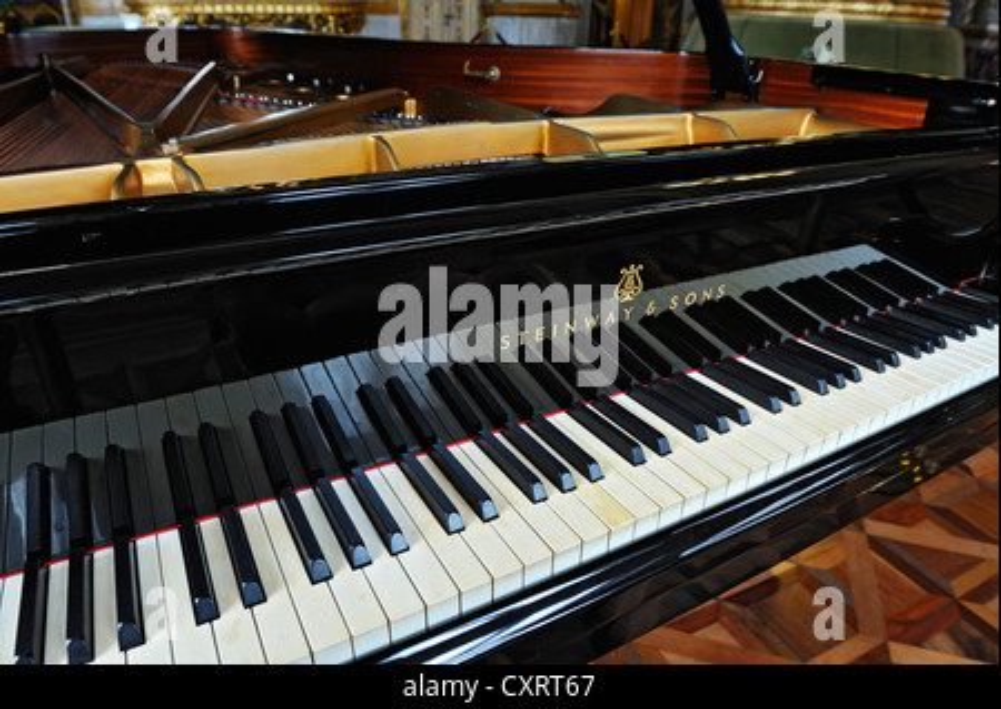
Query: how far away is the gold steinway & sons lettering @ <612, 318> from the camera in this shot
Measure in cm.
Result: 79.0 centimeters.
